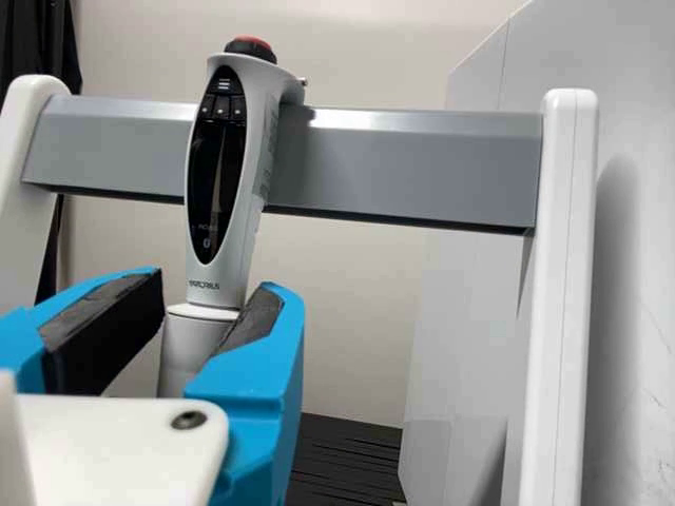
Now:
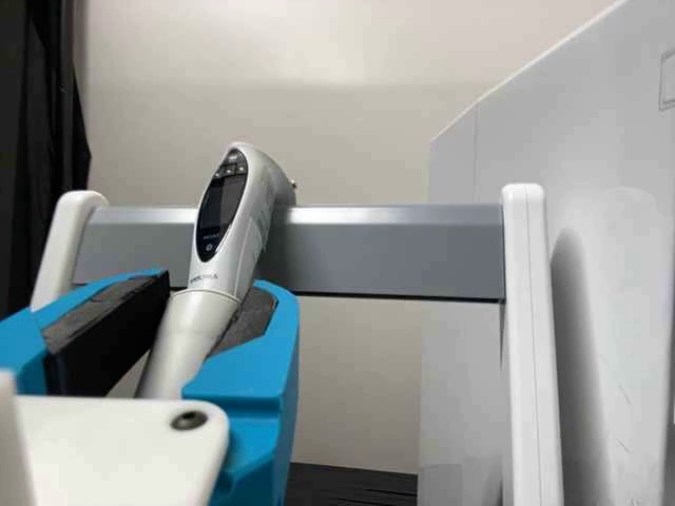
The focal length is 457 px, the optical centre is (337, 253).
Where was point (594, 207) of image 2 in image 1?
[656, 124]
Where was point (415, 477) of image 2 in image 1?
[399, 430]
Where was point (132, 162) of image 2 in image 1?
[125, 89]
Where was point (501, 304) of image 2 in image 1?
[528, 235]
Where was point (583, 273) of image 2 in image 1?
[632, 206]
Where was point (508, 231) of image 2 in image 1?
[548, 148]
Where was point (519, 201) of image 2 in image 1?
[566, 110]
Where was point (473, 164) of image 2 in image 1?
[499, 92]
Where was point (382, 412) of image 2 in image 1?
[371, 366]
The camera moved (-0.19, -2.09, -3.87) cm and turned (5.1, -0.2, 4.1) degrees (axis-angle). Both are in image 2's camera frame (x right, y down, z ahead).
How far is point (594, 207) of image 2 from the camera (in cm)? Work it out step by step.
In image 1: (656, 124)
Lens distortion: small
Without the rotation = (656, 124) rotated by (-5.1, 0.2, -4.1) degrees = (643, 145)
Disparity in y = 145 − 207 = -62 px
Pixels from centre = 145 − 253 = -108 px
Depth = (focal length × move down − pixels from centre × move ahead) / disparity = (457 × (-2.09) − (-108) × (-3.87)) / (-62) = (-955.13 − 417.96) / (-62) = -1373.09 / (-62) = 22.1 cm
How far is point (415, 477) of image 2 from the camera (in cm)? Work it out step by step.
In image 1: (399, 430)
Lens distortion: small
Without the rotation = (399, 430) rotated by (-5.1, 0.2, -4.1) degrees = (418, 473)
Disparity in y = 473 − 477 = -4 px, too small to triangulate
Depth by eye ≈ 66.8 cm
